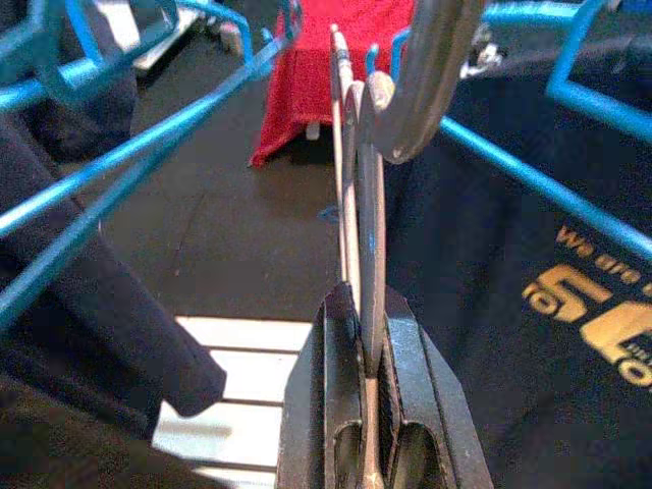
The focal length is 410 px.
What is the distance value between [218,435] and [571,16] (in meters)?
0.932

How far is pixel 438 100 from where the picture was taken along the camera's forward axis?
0.060m

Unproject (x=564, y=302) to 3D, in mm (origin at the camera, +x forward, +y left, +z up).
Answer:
(283, -166, -44)

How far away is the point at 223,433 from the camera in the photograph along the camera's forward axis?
2.857 ft

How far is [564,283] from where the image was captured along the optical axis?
0.912 feet

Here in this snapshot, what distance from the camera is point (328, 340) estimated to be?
7.9cm

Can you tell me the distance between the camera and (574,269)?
27.0 centimetres

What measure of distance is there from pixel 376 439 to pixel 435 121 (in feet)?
0.189

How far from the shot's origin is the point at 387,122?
63 mm

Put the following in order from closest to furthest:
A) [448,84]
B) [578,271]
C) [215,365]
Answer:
[448,84] → [578,271] → [215,365]

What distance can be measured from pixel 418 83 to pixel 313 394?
5.4cm

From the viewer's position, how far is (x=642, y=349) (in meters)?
0.252

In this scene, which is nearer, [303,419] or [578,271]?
[303,419]

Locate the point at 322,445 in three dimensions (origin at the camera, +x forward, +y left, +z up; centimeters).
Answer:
(6.4, 0.0, -3.3)

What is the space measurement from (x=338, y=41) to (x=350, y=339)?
14.3cm

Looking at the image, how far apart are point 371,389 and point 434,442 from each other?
16 mm

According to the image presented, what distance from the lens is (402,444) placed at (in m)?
0.068

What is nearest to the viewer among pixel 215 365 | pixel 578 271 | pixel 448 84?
pixel 448 84

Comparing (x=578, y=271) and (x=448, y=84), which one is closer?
(x=448, y=84)

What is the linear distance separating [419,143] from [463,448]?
0.048 m

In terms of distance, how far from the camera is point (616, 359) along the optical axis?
0.876ft

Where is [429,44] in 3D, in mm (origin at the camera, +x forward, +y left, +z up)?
(59, -15, 28)
